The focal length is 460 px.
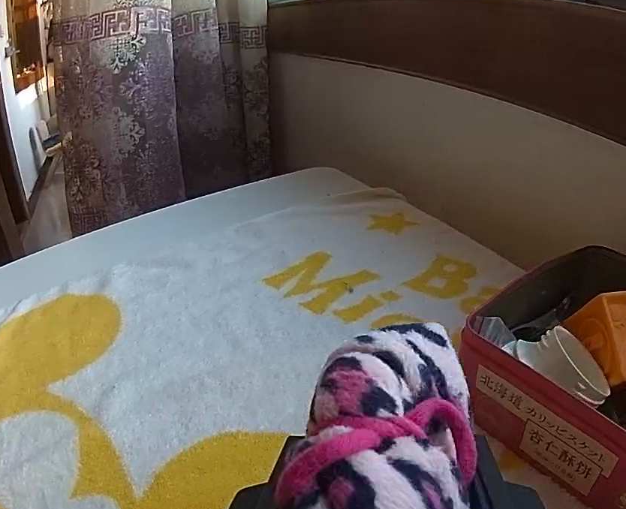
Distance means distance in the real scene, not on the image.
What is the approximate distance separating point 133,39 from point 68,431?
65.9 cm

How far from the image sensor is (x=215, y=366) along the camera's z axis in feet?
1.047

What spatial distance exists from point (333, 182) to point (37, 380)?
17.95 inches

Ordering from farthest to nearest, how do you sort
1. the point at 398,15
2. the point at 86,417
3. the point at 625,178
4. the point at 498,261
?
1. the point at 398,15
2. the point at 498,261
3. the point at 625,178
4. the point at 86,417

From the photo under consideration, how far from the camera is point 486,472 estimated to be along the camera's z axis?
88mm

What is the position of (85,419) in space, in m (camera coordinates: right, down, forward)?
(-0.164, 0.107, 0.281)

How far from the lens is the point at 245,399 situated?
0.288 metres

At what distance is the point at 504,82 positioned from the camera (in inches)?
16.46

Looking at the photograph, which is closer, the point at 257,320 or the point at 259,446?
the point at 259,446

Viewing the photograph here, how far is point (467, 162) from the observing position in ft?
1.679

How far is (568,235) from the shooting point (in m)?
0.398

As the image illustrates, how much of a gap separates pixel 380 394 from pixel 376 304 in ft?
0.920

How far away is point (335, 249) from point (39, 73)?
4.329 meters

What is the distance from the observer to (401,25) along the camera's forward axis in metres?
0.540

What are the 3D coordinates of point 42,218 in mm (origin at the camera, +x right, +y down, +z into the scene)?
(-1819, -302, 2709)

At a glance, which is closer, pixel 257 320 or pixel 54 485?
pixel 54 485

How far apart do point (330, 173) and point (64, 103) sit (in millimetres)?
568

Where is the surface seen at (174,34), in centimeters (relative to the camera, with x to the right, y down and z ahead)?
(-28.1, -43.4, 80.6)

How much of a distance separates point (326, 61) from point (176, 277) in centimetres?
49.6

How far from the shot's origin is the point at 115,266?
18.78 inches

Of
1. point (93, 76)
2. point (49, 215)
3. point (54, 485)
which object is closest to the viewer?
point (54, 485)

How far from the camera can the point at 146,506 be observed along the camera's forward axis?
218mm

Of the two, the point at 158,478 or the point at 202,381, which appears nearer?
the point at 158,478
